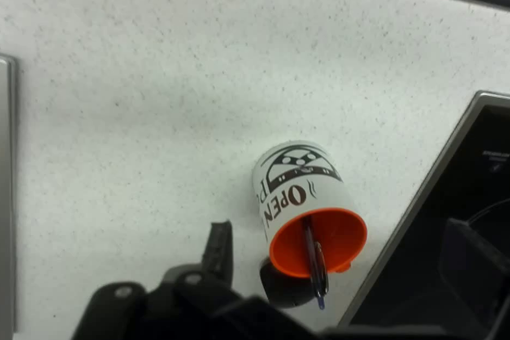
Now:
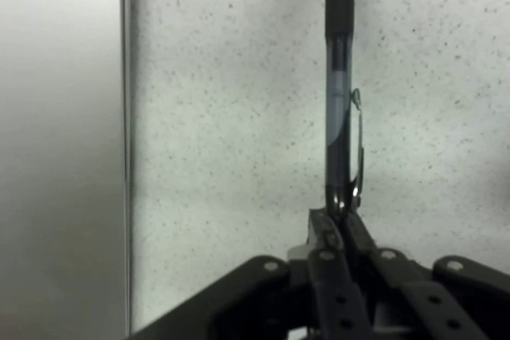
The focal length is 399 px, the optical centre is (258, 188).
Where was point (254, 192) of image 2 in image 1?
[106, 212]
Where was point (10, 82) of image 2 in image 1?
out of view
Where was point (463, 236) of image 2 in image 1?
[240, 231]
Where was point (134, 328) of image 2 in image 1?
[18, 313]
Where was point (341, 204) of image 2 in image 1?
moved
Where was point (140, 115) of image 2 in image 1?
[20, 168]
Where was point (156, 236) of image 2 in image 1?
[35, 244]
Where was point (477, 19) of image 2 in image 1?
[222, 122]
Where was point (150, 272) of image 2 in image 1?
[31, 269]
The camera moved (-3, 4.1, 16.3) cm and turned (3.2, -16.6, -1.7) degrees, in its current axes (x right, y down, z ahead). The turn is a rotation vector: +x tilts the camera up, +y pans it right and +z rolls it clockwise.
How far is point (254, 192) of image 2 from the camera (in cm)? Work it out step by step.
Same point in image 1: (106, 212)
Lens distortion: small
Without the rotation = (106, 212) rotated by (-3.2, 16.6, 1.7) degrees = (227, 230)
Disparity in y = 230 − 192 = 38 px
Pixels from centre = 230 − 188 = 42 px
Depth = (focal length × move down − pixels from centre × move ahead) / disparity = (399 × 4.1 − 42 × 16.3) / 38 = (1635.9 − 684.6) / 38 = 951.3 / 38 = 25.0 cm
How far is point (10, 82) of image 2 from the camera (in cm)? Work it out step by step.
Same point in image 1: out of view, so can't triangulate
Estimated depth ≈ 21.2 cm
